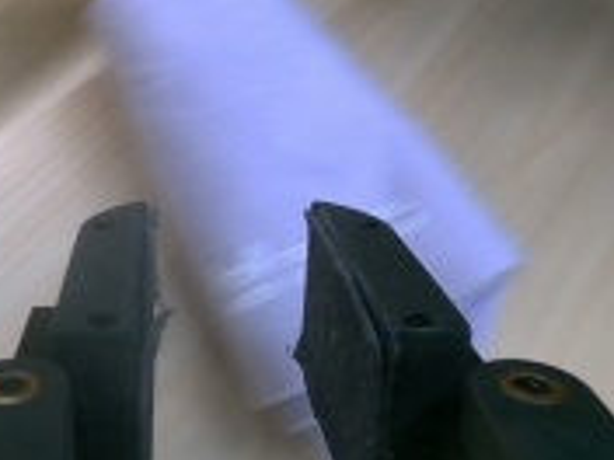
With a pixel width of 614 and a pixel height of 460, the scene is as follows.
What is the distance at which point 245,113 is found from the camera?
13.6 centimetres

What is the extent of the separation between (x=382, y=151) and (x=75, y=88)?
2.72 inches

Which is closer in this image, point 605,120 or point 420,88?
point 420,88

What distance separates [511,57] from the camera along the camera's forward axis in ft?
0.800

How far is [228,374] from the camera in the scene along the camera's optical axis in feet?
0.532

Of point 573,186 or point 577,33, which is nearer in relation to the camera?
point 573,186

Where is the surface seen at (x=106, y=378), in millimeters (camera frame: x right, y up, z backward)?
(-19, -14, -68)

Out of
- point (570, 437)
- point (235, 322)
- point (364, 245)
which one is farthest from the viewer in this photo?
point (235, 322)

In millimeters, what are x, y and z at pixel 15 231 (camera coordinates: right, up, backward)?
(-59, 0, -146)

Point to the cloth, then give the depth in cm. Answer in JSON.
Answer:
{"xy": [291, 130], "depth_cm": 14.0}

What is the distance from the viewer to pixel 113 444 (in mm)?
66

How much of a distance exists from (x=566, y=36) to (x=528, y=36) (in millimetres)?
17

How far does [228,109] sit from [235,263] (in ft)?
0.090

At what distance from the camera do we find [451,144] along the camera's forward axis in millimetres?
219

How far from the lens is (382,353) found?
0.073 metres

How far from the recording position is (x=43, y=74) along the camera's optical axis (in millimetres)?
160

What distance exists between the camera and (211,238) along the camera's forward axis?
0.133 metres

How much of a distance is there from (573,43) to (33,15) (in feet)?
0.577
